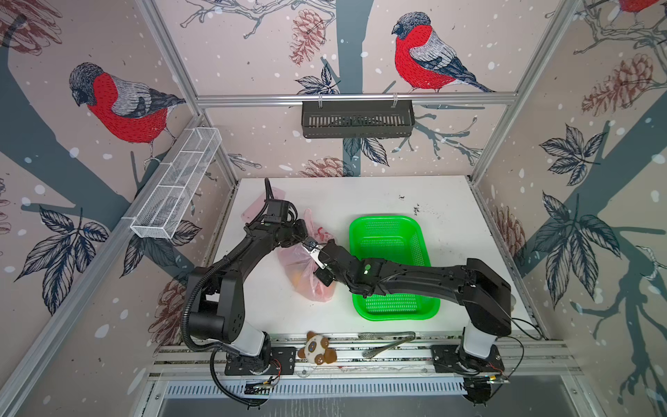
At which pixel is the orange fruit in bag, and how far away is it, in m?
(296, 279), 0.859 m
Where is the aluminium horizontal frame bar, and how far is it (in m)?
(316, 98), 0.940 m
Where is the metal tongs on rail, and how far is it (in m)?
(370, 335), 0.804 m
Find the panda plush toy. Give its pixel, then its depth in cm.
(316, 350), 73.8 cm
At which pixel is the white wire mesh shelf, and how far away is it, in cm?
(160, 217), 71.4 cm
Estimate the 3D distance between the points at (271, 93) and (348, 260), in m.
0.732
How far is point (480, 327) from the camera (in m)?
0.486
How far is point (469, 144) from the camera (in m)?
1.147
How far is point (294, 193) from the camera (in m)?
1.214
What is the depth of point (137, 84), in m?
0.725
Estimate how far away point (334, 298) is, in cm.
86.5
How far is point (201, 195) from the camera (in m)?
1.034
